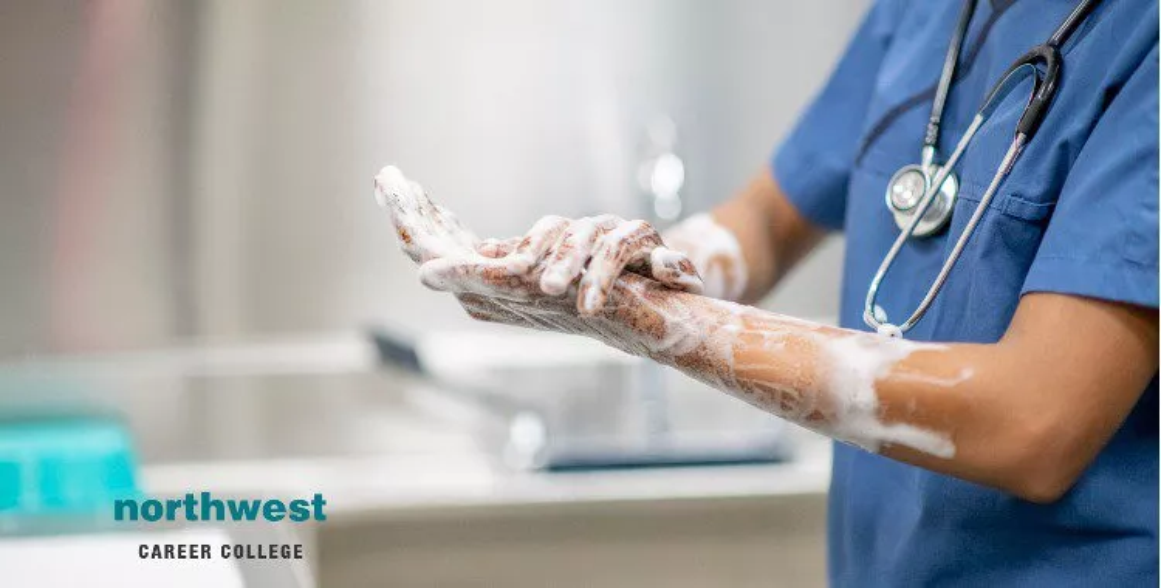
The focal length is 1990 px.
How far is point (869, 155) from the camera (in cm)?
126.1
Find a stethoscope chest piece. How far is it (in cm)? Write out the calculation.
Position in the image: (914, 194)
Edge pixels: (890, 180), (951, 217)
Size in the image = √((951 − 890)² + (217 − 180)²) = 71 px
Real size ≈ 4.2 cm
Depth = focal length × real size ÷ size in the image = 1990 × 4.2 ÷ 71 = 117.7 cm
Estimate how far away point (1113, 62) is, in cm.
106.1
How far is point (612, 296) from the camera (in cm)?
108.0
